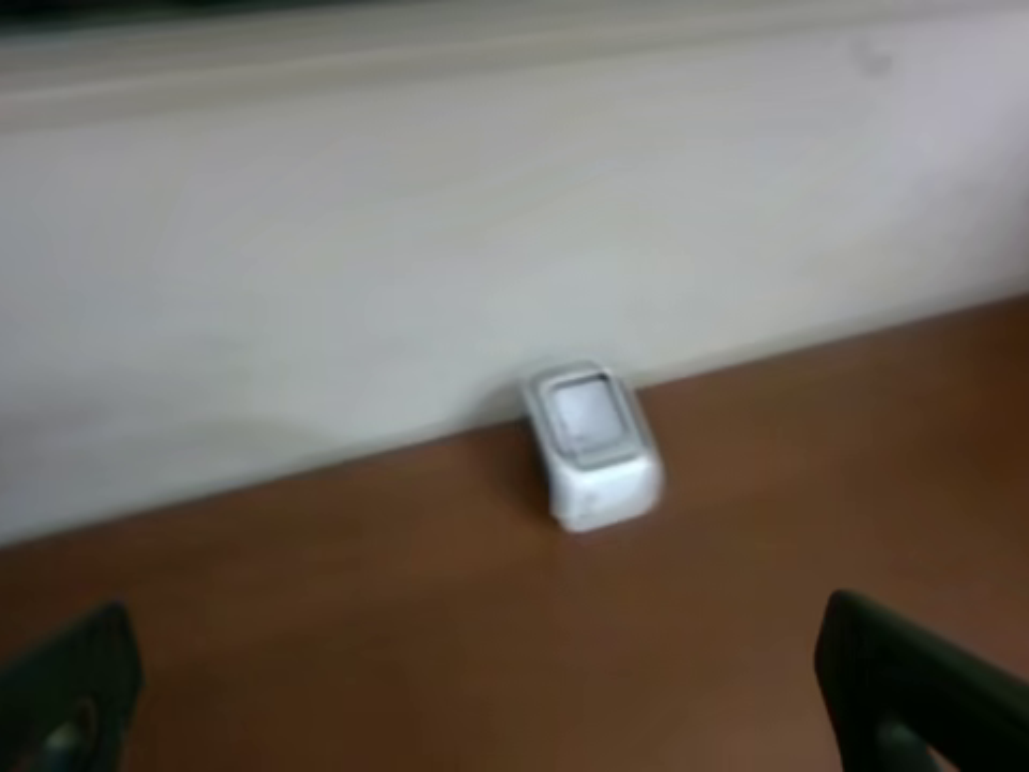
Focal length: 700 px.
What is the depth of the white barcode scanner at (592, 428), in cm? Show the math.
True size ≈ 14.7 cm
Edges: (576, 364), (616, 522)
Size in the image = sqrt((616 - 576)^2 + (522 - 364)^2) = 163 px
Depth = focal length * true size / size in the image = 700 * 14.7 / 163 = 63.1 cm
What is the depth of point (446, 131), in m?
0.465
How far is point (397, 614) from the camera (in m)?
0.577
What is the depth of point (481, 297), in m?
0.585
